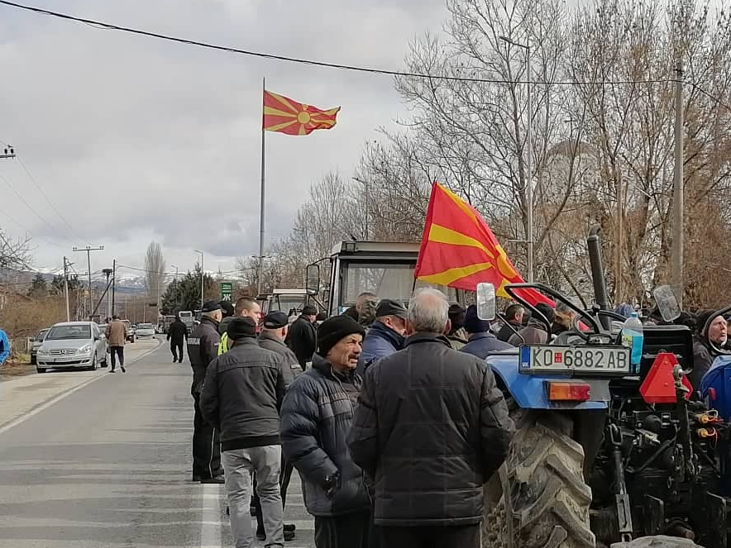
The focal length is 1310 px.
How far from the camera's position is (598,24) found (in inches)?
1258

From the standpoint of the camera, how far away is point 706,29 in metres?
31.0

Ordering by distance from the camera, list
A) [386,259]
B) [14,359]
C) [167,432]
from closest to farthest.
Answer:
[167,432] → [386,259] → [14,359]

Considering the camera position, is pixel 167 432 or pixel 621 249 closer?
pixel 167 432

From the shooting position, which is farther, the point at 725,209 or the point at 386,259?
the point at 725,209

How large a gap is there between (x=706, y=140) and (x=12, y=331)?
41097mm

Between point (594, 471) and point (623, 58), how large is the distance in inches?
1024

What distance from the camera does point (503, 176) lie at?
33319 millimetres

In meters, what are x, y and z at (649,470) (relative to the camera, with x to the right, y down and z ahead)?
(1.43, 0.99, 6.50)

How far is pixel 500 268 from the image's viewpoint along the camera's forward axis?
10081 millimetres

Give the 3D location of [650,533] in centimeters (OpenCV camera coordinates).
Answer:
(144, 132, 656)

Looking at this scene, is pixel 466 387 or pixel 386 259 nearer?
pixel 466 387

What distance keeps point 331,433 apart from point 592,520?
4.96ft

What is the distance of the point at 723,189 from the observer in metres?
30.7

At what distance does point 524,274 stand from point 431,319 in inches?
1039

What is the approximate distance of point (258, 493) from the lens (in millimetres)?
9442

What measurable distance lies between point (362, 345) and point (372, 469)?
7.95 ft

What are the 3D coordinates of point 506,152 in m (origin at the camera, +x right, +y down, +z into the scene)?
(3.60, -3.10, 33.15)

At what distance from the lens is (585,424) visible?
20.8ft

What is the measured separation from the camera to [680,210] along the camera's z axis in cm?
2490

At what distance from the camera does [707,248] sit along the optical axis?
30.5 m

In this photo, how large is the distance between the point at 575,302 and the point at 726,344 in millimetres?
3234

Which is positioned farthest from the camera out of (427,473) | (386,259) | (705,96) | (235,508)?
(705,96)
